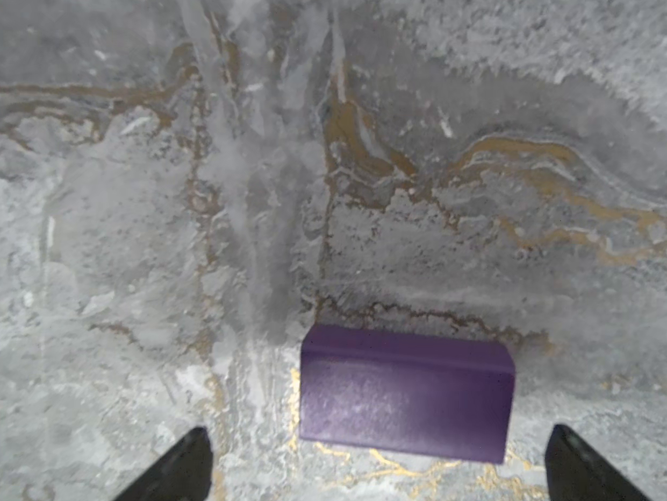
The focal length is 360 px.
Input: The separate purple block at (406, 393) — real length, in millimetres? Just the number.
Output: 60
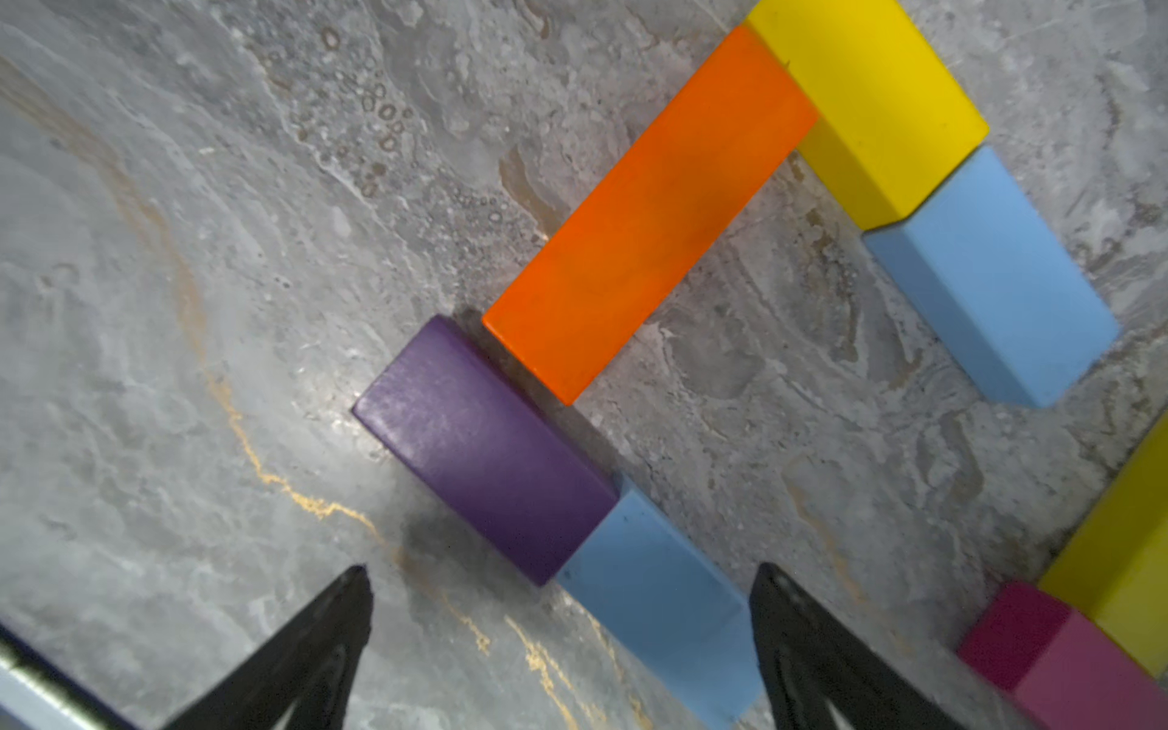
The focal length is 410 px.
Input: The long orange block at (644, 208) — real length, in millimetres? Just the number.
Output: 91
